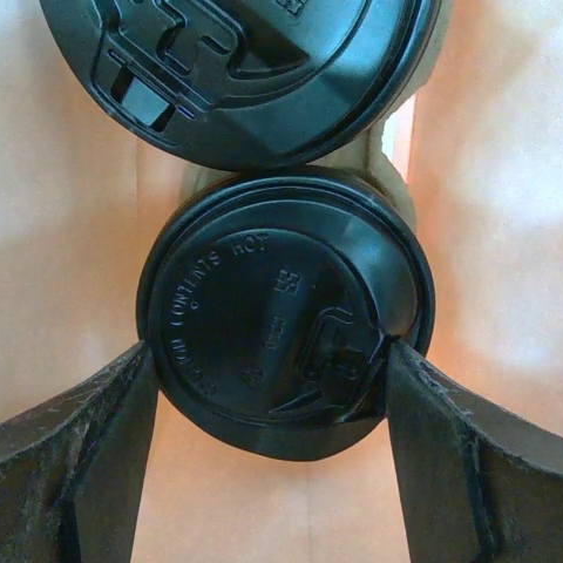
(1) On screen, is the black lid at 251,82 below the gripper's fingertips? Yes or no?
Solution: No.
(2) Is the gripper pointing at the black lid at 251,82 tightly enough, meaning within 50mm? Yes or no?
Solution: no
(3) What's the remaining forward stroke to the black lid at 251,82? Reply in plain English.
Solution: The black lid at 251,82 lies ahead of the gripper tips, along the gripper axis, by 31mm.
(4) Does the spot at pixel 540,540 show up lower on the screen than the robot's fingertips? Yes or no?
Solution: Yes.
